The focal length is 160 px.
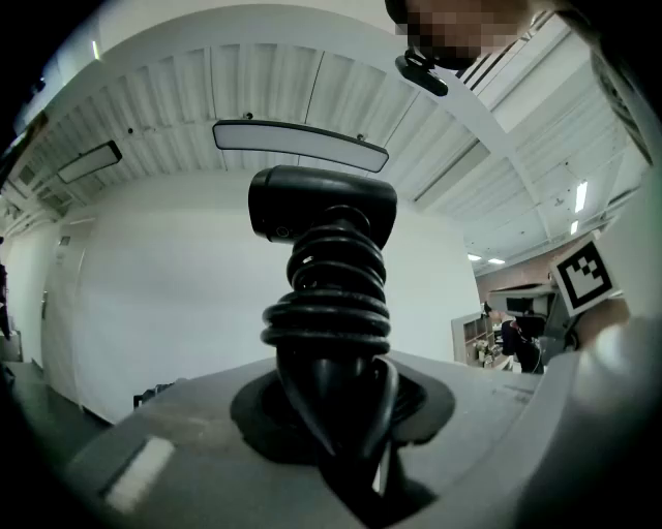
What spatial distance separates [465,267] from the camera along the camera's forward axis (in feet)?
6.263

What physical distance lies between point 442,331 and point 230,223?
7.390 feet

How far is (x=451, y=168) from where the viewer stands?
1.264m

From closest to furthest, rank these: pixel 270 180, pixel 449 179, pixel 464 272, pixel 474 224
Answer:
pixel 270 180 < pixel 449 179 < pixel 464 272 < pixel 474 224

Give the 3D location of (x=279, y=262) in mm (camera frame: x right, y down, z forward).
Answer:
(-408, -37, 1123)

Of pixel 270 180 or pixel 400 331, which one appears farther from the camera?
pixel 400 331

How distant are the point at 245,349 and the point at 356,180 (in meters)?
1.141

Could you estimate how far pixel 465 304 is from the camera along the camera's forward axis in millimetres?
1666

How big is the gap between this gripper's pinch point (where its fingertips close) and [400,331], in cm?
137.4

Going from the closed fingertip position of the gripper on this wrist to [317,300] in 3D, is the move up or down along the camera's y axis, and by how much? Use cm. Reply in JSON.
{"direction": "up", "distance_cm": 3.7}

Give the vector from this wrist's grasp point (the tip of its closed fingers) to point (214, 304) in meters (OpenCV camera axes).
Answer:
(-0.819, 0.193, 0.780)

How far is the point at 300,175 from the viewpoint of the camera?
0.108 meters

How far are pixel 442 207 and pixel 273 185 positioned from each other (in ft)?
8.455

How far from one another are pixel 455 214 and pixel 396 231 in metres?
1.422

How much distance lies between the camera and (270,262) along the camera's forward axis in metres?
1.102

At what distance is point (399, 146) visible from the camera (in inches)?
44.46

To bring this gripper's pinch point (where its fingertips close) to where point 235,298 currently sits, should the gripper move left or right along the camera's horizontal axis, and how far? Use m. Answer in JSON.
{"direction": "left", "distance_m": 0.685}

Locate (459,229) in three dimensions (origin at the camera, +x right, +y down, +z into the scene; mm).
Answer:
(2112, -646, 2181)

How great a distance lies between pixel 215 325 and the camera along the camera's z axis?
2.792ft

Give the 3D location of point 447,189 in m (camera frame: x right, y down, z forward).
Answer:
(1.230, -0.859, 1.379)

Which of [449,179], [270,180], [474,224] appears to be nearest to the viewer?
[270,180]

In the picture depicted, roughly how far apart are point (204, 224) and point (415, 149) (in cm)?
194.8

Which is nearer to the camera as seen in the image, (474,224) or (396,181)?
(396,181)

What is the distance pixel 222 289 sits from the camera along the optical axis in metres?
0.937

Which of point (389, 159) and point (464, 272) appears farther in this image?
point (464, 272)

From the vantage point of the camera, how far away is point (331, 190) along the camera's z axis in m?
0.108

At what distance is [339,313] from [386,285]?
1372mm
